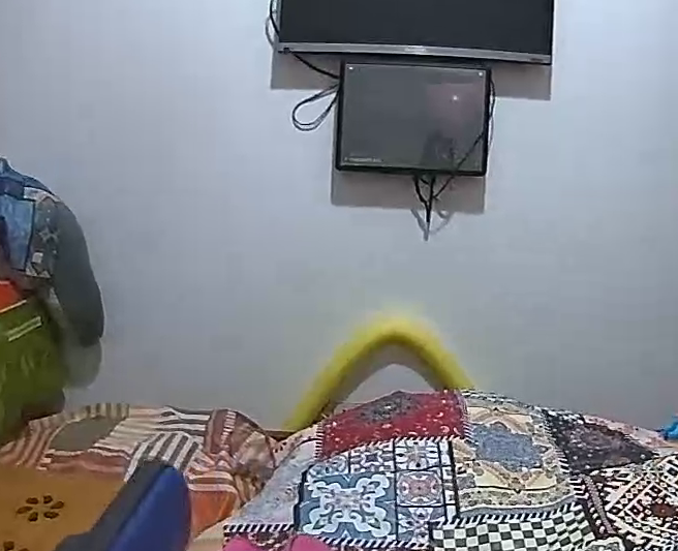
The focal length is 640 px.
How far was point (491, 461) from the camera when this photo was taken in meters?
0.885

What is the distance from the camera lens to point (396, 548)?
0.743 m

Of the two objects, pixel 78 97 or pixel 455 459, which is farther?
pixel 78 97

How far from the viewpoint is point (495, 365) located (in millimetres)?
1770

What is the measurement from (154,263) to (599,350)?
4.317ft

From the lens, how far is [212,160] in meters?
1.719

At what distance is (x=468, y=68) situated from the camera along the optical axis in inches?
61.49

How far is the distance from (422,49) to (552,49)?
347mm

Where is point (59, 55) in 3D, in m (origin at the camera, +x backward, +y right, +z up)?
(-1.695, -0.855, 0.648)

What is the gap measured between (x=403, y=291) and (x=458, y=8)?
778mm

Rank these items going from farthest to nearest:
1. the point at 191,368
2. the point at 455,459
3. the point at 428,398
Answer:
1. the point at 191,368
2. the point at 428,398
3. the point at 455,459

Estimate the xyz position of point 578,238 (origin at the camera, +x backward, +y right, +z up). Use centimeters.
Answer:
(-168.4, 66.3, 10.7)

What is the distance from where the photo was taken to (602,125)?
5.315 ft

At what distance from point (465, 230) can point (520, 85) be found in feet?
1.398

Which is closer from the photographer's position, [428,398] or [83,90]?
[428,398]

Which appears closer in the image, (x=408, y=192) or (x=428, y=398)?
(x=428, y=398)

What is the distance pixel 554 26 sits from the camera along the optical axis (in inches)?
62.25

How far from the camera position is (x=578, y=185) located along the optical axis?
1.656 metres

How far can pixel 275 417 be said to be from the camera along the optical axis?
1835 mm

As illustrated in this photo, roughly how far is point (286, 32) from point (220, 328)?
2.725ft

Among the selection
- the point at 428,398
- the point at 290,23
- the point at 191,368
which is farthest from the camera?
the point at 191,368

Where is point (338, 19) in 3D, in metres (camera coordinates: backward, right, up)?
(-1.564, -0.018, 0.664)

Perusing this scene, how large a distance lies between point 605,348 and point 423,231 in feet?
2.109
